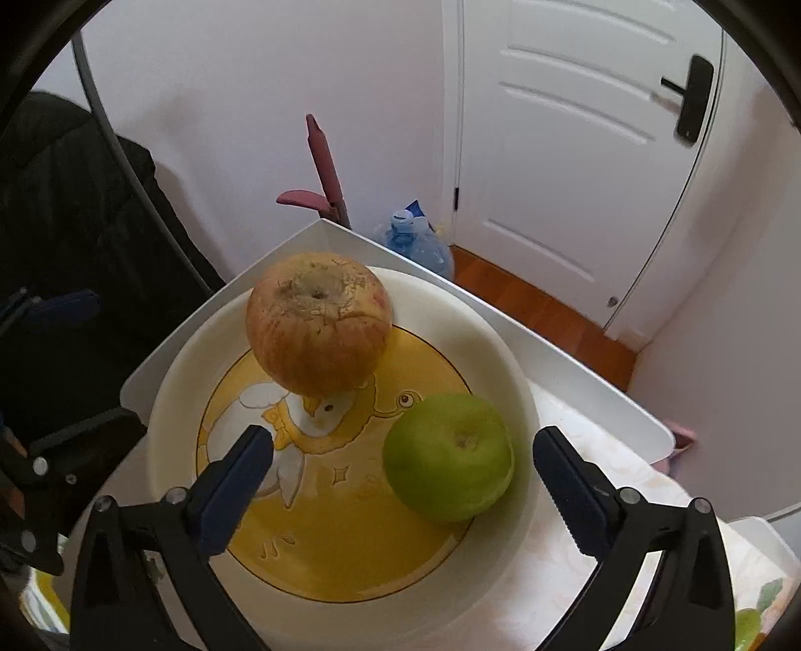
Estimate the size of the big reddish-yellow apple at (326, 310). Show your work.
Real span ≈ 6.7 cm
Endpoints: (274, 381), (362, 264)
Span in the image = √((362 - 274)² + (381 - 264)²) = 146 px
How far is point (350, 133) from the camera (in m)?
0.65
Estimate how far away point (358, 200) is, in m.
0.82
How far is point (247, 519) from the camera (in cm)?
12.5
